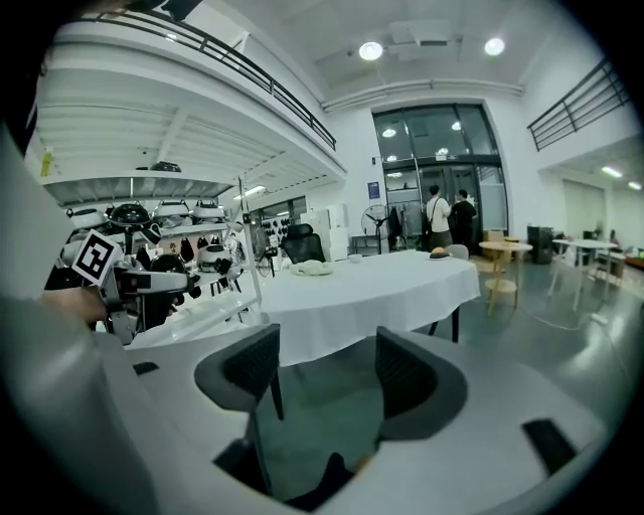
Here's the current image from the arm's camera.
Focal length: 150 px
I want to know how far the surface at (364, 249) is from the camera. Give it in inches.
154.9
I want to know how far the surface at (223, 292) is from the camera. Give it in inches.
65.5
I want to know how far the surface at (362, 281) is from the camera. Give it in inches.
27.2
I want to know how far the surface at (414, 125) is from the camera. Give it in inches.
120.2
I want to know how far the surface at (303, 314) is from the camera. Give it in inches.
20.0
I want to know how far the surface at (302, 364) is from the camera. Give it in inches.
40.5
